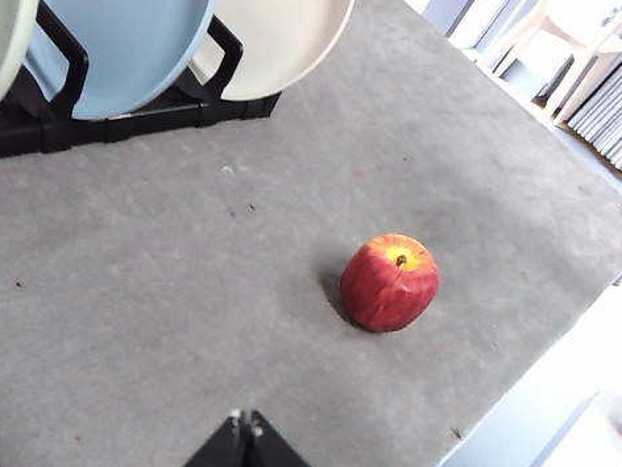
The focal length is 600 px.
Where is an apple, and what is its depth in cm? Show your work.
Pixel: (389, 280)
Opposite edges: (356, 322), (421, 244)
Apparent span = √((421 - 356)² + (322 - 244)²) = 102 px
Real span ≈ 7.8 cm
Depth = focal length × real span / apparent span = 600 × 7.8 / 102 = 45.9 cm
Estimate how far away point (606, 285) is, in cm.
68.7
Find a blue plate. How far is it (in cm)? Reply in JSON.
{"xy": [140, 38], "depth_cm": 44.9}
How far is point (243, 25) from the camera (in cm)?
56.3
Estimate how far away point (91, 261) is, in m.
0.41
